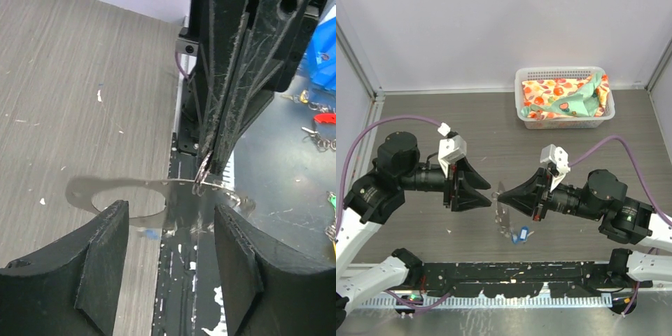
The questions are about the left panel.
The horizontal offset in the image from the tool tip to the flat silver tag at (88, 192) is 137 millimeters to the left.
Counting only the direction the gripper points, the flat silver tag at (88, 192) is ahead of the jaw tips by 204 millimeters.
